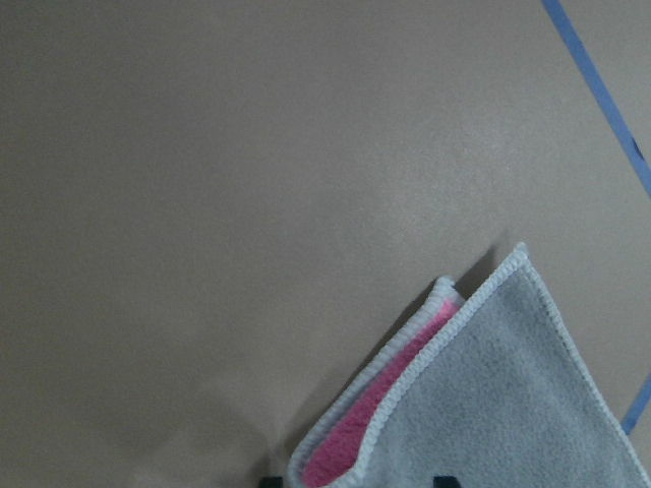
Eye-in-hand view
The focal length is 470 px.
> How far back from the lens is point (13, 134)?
13.1 cm
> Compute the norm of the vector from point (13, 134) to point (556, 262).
21.6 cm
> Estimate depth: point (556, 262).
21.9 cm
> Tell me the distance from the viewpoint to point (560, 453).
21.3 cm
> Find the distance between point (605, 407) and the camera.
22.8 cm
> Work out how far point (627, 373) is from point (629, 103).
13.8 cm
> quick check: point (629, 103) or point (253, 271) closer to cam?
point (253, 271)
